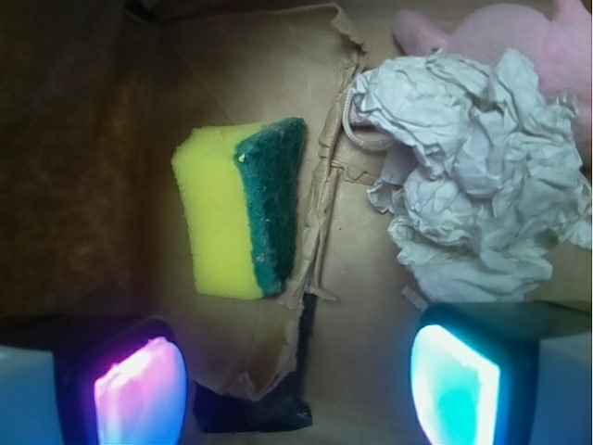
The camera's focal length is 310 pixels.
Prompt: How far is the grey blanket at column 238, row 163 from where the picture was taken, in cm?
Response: I can't find the grey blanket in this picture.

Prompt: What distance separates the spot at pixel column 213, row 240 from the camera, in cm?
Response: 9.1 cm.

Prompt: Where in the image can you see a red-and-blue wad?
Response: I can't answer that: there isn't a red-and-blue wad in the photo.

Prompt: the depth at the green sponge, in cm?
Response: 8.6 cm.

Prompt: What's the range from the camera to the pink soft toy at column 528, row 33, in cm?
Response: 7.0 cm.

